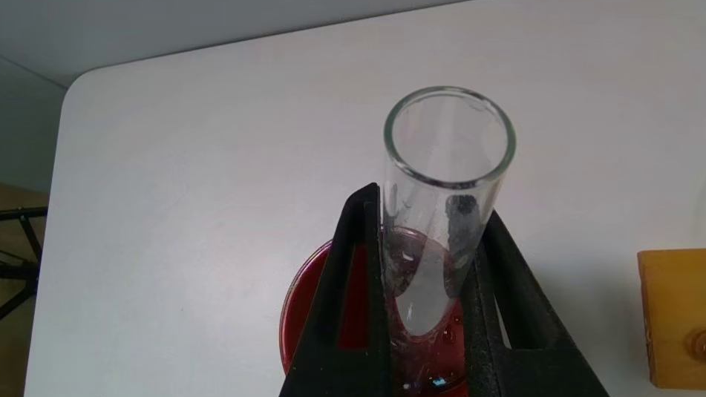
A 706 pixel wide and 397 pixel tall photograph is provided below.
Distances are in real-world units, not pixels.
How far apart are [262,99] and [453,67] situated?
12.9 centimetres

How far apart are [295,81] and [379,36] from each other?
0.06 meters

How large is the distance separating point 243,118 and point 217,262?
9.8cm

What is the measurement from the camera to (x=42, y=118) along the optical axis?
48.6cm

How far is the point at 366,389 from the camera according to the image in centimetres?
7.4

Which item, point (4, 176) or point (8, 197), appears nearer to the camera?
point (4, 176)

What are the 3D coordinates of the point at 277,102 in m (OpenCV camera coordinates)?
(-0.050, -0.064, 0.326)

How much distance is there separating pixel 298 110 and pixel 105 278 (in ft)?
0.59

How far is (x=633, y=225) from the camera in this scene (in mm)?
238

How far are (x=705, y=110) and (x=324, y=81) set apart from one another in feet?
0.71

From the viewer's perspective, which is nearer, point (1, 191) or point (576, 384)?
point (576, 384)

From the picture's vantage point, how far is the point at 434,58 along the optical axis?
0.970 ft

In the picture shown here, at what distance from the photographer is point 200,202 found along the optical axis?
1.071ft

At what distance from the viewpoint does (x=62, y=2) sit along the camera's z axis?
0.30 meters

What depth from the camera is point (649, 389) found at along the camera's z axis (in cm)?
21.8

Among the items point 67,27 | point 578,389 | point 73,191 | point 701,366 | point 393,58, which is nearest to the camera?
point 578,389

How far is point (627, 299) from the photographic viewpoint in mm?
231

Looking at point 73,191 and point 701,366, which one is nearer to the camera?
point 701,366

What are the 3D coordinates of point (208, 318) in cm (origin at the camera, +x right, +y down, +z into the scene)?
(-9.1, 7.6, 30.4)

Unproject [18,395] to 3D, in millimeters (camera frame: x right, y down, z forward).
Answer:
(-915, 539, 1321)

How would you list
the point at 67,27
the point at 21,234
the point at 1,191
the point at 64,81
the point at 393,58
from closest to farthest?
the point at 393,58 → the point at 67,27 → the point at 64,81 → the point at 21,234 → the point at 1,191

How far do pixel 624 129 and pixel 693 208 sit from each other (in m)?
0.05

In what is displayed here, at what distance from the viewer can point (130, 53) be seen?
364 mm
